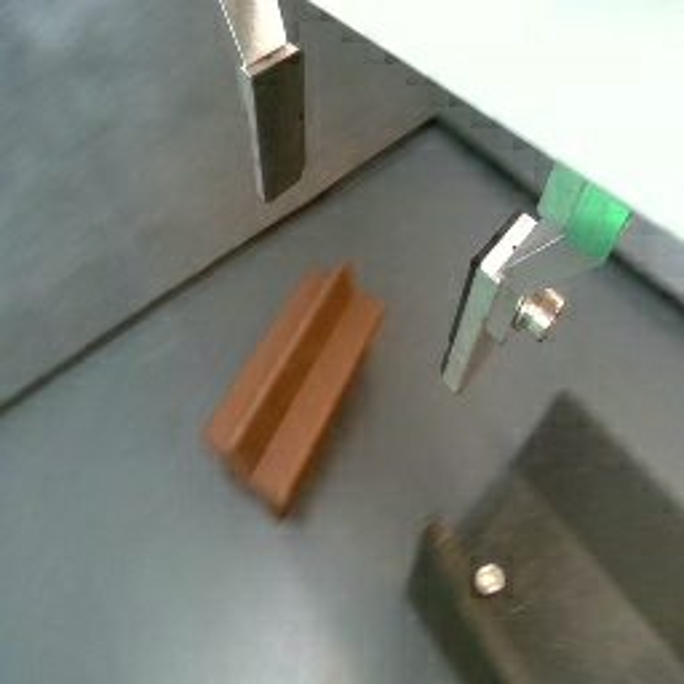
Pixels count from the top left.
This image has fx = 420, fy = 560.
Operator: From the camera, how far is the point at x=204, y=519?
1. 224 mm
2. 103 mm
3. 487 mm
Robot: 1
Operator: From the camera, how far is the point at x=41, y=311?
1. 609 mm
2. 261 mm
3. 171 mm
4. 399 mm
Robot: 2
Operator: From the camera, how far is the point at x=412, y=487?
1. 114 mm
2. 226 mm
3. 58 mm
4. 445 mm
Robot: 2
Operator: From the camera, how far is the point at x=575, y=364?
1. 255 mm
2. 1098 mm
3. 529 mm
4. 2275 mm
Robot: 1
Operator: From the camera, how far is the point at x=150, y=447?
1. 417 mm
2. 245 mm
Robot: 2
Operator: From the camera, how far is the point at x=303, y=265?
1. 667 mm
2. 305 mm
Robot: 2
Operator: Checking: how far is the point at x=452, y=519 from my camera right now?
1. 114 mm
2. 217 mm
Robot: 2
